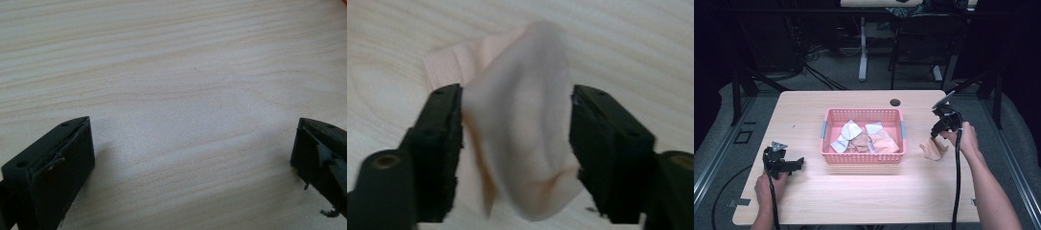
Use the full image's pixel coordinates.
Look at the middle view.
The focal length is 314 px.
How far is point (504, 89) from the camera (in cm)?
16.3
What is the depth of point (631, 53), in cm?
18.1
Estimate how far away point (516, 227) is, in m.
0.189
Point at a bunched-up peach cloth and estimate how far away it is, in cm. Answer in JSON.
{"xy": [523, 134], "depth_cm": 16.8}
